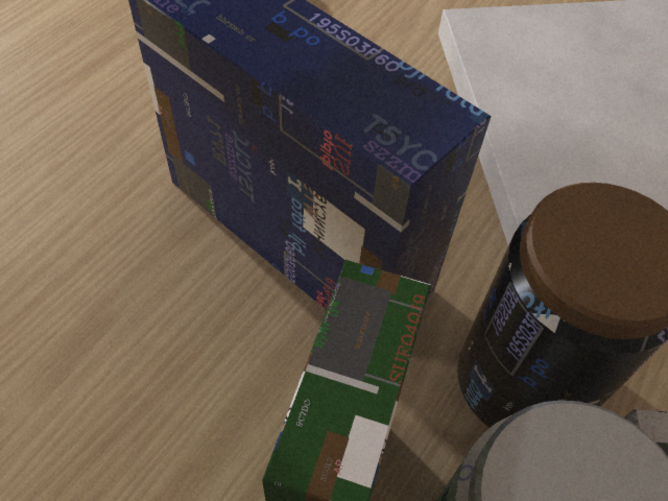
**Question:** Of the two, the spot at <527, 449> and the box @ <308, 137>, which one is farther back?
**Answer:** The box @ <308, 137>.

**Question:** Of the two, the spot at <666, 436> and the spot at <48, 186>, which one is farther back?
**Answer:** The spot at <48, 186>.

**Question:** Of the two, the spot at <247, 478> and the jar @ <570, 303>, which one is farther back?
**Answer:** The spot at <247, 478>.

